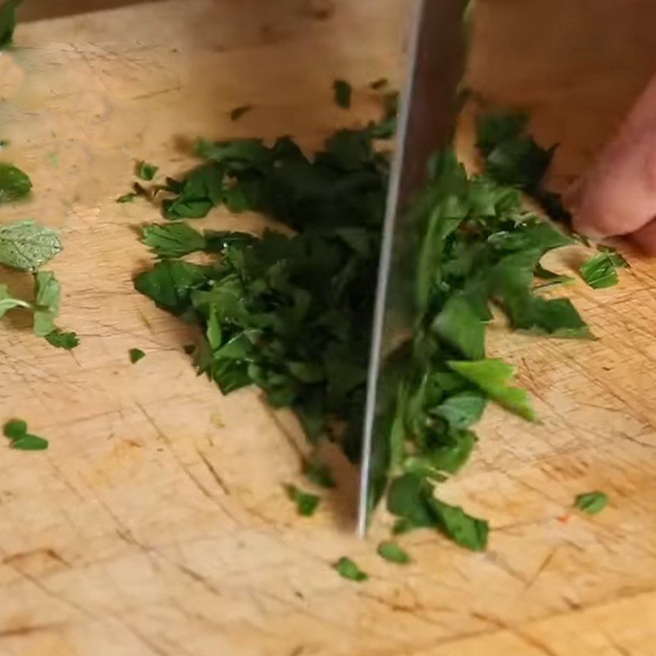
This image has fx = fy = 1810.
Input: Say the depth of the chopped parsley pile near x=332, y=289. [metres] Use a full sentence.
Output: The distance between the lens and the chopped parsley pile near x=332, y=289 is 0.480 metres.
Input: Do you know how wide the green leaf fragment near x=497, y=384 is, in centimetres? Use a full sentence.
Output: To fit around the green leaf fragment near x=497, y=384, the fingers should spread 1.0 centimetres.
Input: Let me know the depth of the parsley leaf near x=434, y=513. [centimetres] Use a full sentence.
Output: The depth of the parsley leaf near x=434, y=513 is 44.1 centimetres.
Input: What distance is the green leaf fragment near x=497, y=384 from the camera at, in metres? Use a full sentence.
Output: The green leaf fragment near x=497, y=384 appears at a camera distance of 0.465 metres.
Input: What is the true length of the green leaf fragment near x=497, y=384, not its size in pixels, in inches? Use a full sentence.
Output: The actual length of the green leaf fragment near x=497, y=384 is close to 1.0 inches.
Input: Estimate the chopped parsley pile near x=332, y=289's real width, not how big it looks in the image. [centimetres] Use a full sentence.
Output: The real width of the chopped parsley pile near x=332, y=289 is roughly 11.4 centimetres.
